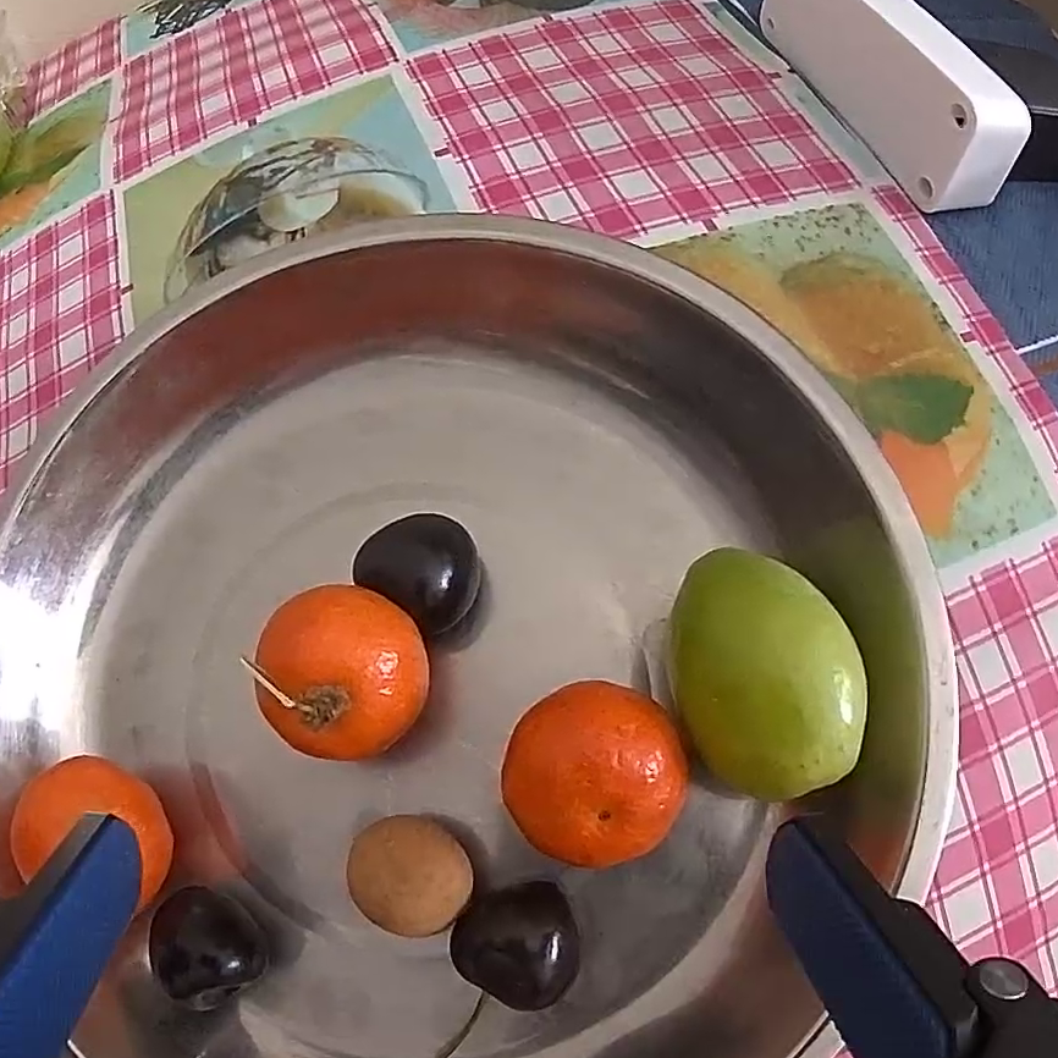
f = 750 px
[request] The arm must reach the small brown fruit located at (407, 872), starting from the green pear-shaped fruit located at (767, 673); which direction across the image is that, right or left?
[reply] left
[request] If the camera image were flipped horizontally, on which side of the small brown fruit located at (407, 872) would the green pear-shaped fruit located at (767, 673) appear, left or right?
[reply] left
